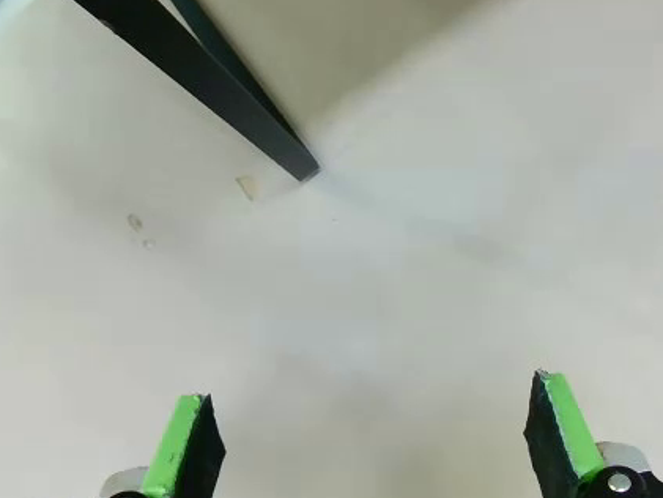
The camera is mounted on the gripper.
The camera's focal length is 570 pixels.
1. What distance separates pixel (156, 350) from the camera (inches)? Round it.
Its depth is about 10 in.
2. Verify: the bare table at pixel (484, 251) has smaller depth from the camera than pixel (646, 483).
No
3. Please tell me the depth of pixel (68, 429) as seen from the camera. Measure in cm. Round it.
The camera is 26 cm from pixel (68, 429).
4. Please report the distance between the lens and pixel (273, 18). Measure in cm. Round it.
That's 26 cm.
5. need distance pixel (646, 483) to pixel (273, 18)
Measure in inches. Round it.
Close to 10 in.
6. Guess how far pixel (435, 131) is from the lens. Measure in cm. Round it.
24 cm, roughly.
